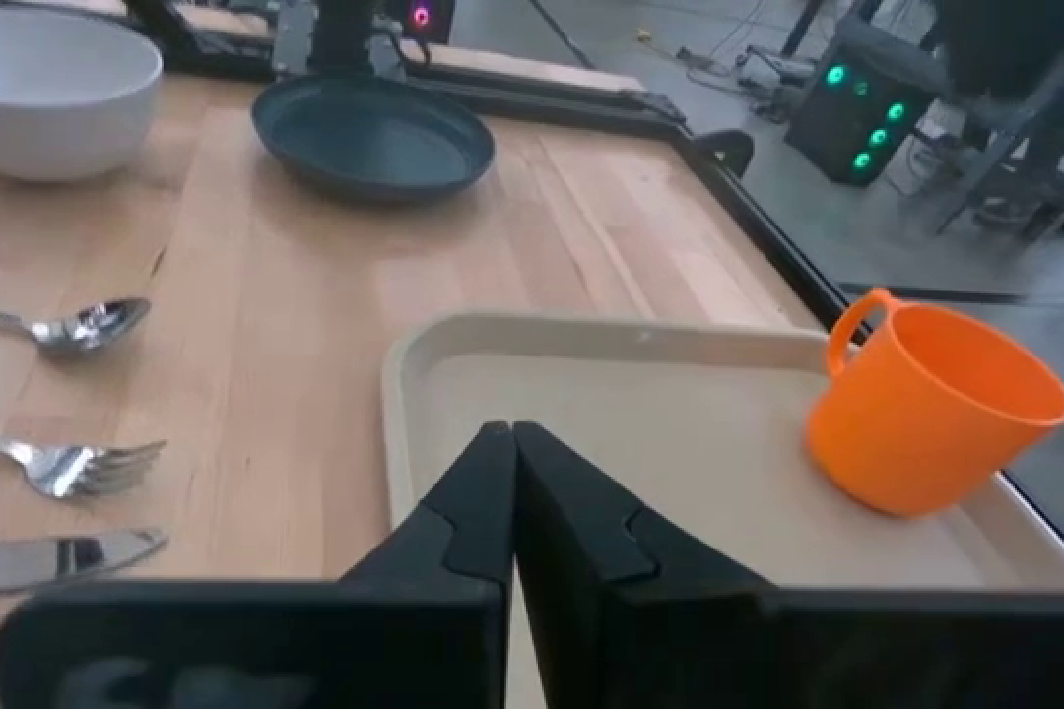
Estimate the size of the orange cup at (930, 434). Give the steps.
True size ≈ 11.6 cm
Edge pixels: (903, 517), (969, 317)
Size in pixels = √((969 - 903)² + (517 - 317)²) = 211 px
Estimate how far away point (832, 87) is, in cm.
306.3
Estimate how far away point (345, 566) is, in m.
0.27
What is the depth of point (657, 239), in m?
0.53
